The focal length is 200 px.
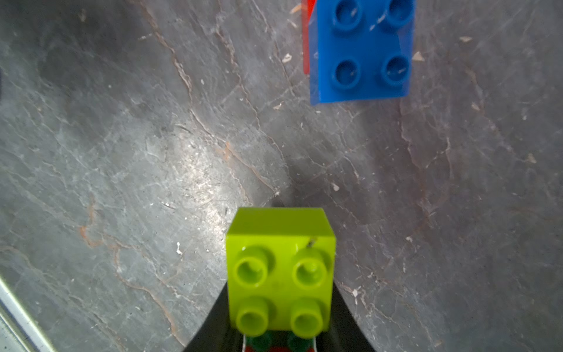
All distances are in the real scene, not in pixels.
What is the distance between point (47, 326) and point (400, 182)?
9.83 inches

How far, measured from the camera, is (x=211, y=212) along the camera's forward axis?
4.66 inches

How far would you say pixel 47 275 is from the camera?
5.00 inches

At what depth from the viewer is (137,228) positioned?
0.120 meters

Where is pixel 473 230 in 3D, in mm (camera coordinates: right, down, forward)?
(122, 34, 123)

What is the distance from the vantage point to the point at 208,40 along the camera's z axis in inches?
3.90

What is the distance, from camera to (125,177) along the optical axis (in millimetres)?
114

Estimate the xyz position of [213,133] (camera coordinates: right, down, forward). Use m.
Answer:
(-0.035, -0.019, 0.109)

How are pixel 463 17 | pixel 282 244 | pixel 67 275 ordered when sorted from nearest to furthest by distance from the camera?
pixel 282 244, pixel 463 17, pixel 67 275

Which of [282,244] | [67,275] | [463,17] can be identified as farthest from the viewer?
[67,275]

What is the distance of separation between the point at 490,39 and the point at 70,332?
1.000 feet

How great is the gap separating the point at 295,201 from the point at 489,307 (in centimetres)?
15.4

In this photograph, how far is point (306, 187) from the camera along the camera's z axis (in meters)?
0.116

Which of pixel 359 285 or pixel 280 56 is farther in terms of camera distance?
pixel 359 285

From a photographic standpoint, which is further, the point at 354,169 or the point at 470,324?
the point at 470,324

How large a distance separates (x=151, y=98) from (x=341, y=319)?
0.412ft

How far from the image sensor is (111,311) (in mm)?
133

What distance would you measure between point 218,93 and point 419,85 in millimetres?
107

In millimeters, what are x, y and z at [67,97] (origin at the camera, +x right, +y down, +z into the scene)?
(-111, -36, 104)

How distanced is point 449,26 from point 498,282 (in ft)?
0.504

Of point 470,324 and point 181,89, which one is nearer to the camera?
point 181,89

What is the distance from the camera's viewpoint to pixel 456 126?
4.30 inches

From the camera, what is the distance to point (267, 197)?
0.117m
